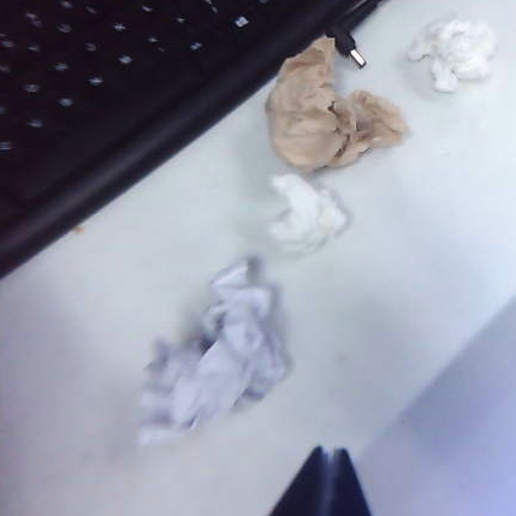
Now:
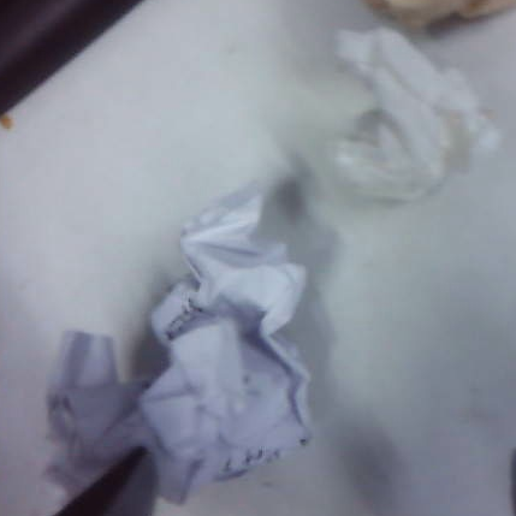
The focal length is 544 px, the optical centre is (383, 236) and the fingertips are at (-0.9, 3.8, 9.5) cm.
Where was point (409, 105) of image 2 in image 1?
[302, 205]
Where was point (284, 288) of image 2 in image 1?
[263, 298]
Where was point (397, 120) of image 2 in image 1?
[297, 212]
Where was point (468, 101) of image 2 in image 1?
[331, 203]
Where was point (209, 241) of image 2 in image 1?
[225, 283]
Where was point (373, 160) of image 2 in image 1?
[287, 230]
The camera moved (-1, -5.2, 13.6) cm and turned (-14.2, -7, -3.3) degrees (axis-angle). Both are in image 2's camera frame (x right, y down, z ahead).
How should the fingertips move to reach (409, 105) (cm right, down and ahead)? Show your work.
In image 1: (302, 205)
Lens distortion: small
Without the rotation = (302, 205) rotated by (14.2, 7, 3.3) degrees = (373, 63)
Shift in y = 63 - 105 = -42 px
Pixels from centre = 63 - 236 = -173 px
Depth = (focal length × move down - pixels from centre × move ahead) / shift = (544 × (-5.2) - (-173) × 13.6) / (-42) = (-2828.8 - (-2352.8)) / (-42) = -476 / (-42) = 11.3 cm
Right of the camera = (x - centre x) × depth / focal length = (409 - 383) × 11.3 / 544 = 0.5 cm
Down from the camera = (y - centre y) × depth / focal length = (105 - 236) × 11.3 / 544 = -2.7 cm
From the fingertips = (right, down, depth) - fingertips = (0.5, -2.7, 11.3) - (-0.9, 3.8, 9.5) = (1.4, -6.5, 1.8) cm
If I closed now, would that point be between the fingertips? no
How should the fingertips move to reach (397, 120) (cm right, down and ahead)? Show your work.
In image 1: (297, 212)
Lens distortion: small
Without the rotation = (297, 212) rotated by (14.2, 7, 3.3) degrees = (368, 70)
Shift in y = 70 - 120 = -50 px
Pixels from centre = 70 - 236 = -166 px
Depth = (focal length × move down - pixels from centre × move ahead) / shift = (544 × (-5.2) - (-166) × 13.6) / (-50) = (-2828.8 - (-2257.6)) / (-50) = -571.2 / (-50) = 11.4 cm
Right of the camera = (x - centre x) × depth / focal length = (397 - 383) × 11.4 / 544 = 0.3 cm
Down from the camera = (y - centre y) × depth / focal length = (120 - 236) × 11.4 / 544 = -2.4 cm
From the fingertips = (right, down, depth) - fingertips = (0.3, -2.4, 11.4) - (-0.9, 3.8, 9.5) = (1.2, -6.2, 1.9) cm
If I closed now, would that point be between the fingertips? no
